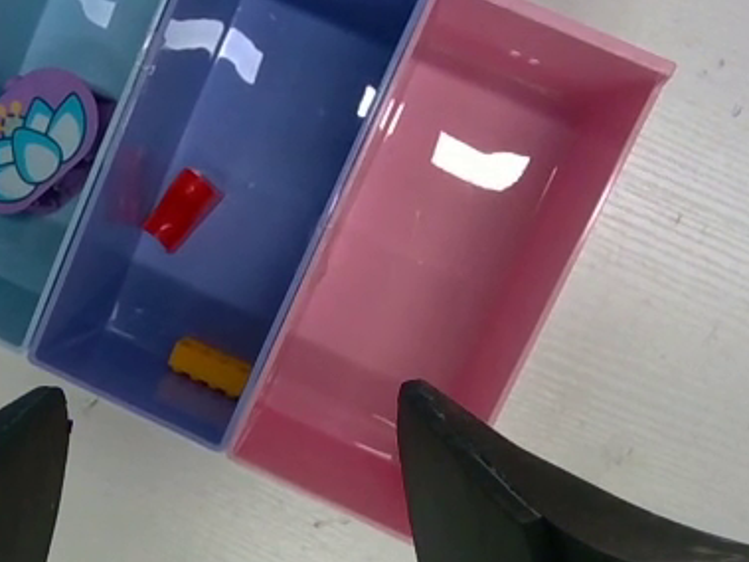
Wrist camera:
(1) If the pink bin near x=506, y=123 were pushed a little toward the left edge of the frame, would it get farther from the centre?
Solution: No
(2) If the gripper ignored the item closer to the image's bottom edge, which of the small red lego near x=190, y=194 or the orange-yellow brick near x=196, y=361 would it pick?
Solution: The small red lego
